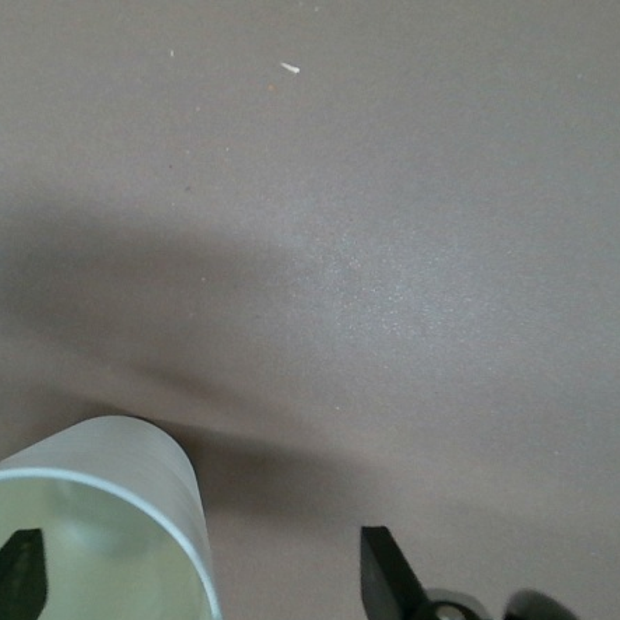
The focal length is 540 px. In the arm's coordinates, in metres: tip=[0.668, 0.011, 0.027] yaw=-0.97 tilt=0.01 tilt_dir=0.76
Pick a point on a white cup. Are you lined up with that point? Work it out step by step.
White cup: pixel (108, 486)
Where the gripper would land: (206, 498)
Gap right in the image ~ -0.016 m
Gap up in the image ~ 0.033 m
Image right, in the arm's axes = (cos(yaw), sin(yaw)) = (cos(-0.97), sin(-0.97)) = (0.565, -0.825)
Image up, in the arm's axes = (-sin(yaw), cos(yaw)) = (0.825, 0.565)
Move = gap right * image right + gap up * image up = -0.016 * (0.565, -0.825) + 0.033 * (0.825, 0.565) = (0.018, 0.032) m
Target = tip + move = (0.668, 0.011) + (0.018, 0.032) = (0.686, 0.043) m
Distance to move = sqrt(0.018**2 + 0.032**2) = 0.037 m
Lined up (within 0.02 m)? 0.037 >= 0.02, so no
